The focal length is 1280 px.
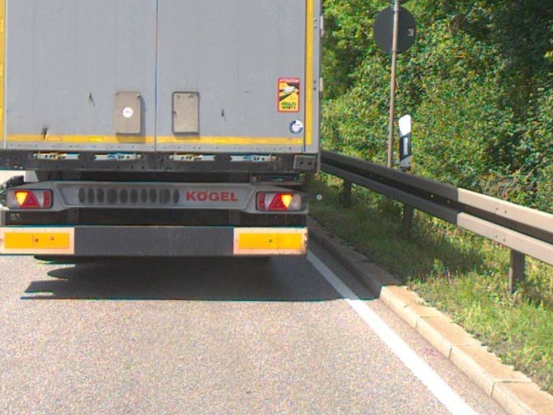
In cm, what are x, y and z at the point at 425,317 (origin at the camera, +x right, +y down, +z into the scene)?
(101, 71, 891)

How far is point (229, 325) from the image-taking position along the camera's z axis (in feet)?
29.3

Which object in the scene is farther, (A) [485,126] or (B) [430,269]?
(A) [485,126]

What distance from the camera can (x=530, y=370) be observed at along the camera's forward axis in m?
7.11

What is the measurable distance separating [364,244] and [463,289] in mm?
3230

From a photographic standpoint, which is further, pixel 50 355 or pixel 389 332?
pixel 389 332

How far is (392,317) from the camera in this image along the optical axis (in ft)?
30.8

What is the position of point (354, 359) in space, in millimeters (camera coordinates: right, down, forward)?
(463, 863, 7801)

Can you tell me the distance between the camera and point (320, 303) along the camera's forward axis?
9906 mm

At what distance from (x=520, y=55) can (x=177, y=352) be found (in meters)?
10.9

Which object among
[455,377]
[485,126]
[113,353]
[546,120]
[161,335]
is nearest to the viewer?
[455,377]

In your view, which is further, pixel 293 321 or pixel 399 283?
pixel 399 283

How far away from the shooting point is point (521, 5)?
57.5 ft

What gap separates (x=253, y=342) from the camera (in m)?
8.20

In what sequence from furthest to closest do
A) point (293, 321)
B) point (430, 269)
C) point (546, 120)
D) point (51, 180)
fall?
point (546, 120) → point (51, 180) → point (430, 269) → point (293, 321)

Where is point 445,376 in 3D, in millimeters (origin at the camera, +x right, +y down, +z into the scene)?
(947, 898, 7308)

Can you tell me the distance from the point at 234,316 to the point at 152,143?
142 cm

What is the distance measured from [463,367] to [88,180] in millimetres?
5015

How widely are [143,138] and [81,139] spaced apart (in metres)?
0.47

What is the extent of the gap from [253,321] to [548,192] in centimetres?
686

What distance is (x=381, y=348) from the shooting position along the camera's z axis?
818cm

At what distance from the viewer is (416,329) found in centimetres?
891

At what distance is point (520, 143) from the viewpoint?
57.0 feet
